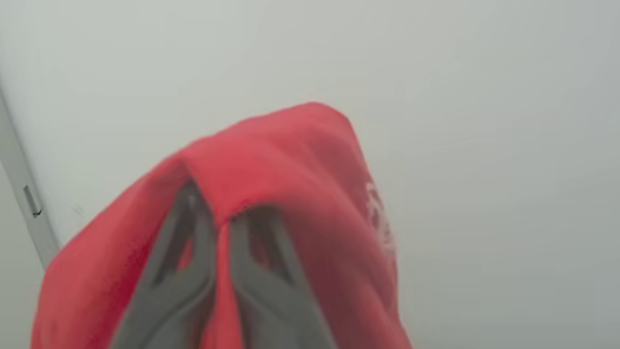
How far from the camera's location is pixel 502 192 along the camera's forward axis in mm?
491

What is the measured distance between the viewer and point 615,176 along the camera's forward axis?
1.522 feet

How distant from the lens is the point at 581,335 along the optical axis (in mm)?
531

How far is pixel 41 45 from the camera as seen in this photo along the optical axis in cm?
52.6

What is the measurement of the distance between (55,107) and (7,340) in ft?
0.755

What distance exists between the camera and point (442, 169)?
19.41 inches

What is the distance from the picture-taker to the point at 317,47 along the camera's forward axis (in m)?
0.471

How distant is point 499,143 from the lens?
1.554ft

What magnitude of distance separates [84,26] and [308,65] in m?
0.212

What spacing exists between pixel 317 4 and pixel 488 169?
191 millimetres

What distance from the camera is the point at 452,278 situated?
1.761 ft

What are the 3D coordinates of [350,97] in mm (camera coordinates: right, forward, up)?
(33, 484, 64)

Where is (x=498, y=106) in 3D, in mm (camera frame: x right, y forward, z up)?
(144, 462, 53)

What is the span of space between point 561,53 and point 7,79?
499 millimetres

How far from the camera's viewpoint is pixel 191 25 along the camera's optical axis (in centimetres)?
48.5

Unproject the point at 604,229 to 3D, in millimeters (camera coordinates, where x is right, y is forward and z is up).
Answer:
(232, 484, -43)
